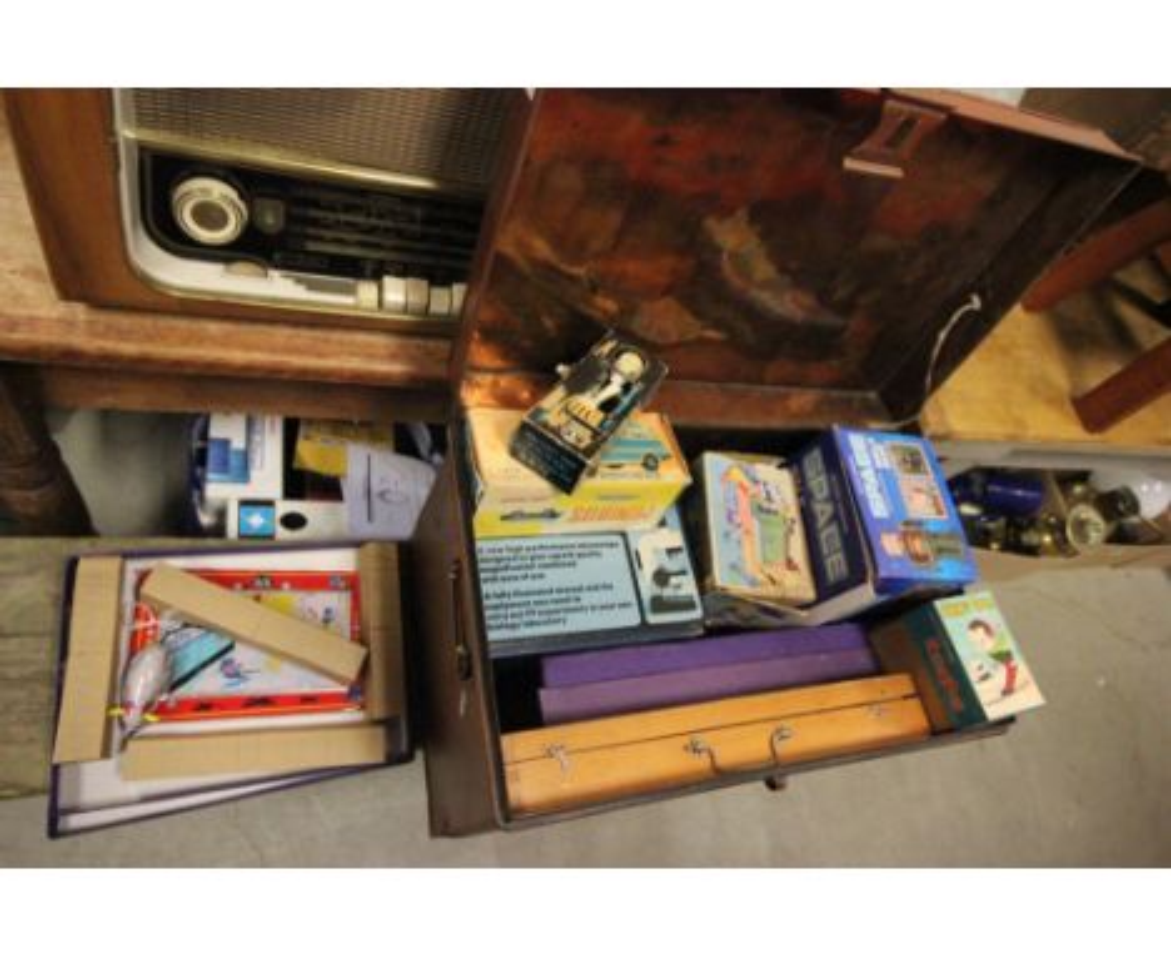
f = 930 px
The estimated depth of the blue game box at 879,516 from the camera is 92 centimeters.
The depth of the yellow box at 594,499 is 88 centimeters.
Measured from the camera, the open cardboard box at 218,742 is 96 centimeters away.
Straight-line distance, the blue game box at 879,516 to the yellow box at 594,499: 29 centimeters.
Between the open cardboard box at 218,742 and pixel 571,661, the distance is 38 centimeters.
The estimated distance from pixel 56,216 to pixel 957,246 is 77 centimeters.
